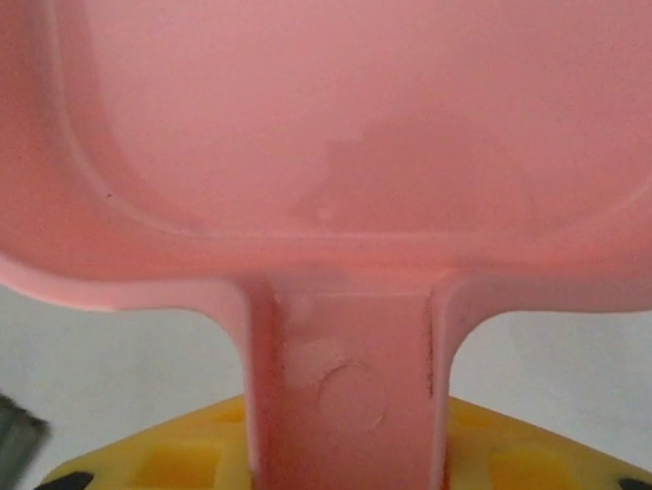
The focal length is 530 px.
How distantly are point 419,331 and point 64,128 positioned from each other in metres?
0.081

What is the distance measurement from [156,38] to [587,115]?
0.278 ft

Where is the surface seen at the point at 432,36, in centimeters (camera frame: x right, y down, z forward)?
(2.0, -4.0, 9.8)

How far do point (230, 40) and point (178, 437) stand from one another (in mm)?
72

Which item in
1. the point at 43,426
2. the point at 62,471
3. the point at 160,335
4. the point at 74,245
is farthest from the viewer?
the point at 160,335

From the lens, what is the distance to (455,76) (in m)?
0.099

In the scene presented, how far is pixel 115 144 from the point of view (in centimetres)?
10.6

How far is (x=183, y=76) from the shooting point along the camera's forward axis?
0.104 m

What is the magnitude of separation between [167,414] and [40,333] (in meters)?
0.153

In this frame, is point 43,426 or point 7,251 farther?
point 43,426

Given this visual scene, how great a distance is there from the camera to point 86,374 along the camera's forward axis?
0.433 m

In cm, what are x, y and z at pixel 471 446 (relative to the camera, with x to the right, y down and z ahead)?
(2.1, 2.8, 7.4)

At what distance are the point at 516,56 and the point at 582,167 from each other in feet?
0.082

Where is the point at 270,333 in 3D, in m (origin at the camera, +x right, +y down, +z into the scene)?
(-0.008, 0.012, 0.072)

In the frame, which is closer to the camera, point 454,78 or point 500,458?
point 500,458

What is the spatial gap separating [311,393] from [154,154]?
6.1cm

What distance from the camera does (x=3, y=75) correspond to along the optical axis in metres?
0.097

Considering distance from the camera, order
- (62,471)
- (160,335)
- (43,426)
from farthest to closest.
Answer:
(160,335) → (43,426) → (62,471)

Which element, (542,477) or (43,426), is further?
(43,426)

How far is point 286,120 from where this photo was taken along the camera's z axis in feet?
0.346

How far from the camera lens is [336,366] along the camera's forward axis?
0.072 meters

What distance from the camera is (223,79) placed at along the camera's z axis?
0.341ft

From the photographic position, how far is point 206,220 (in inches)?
4.23
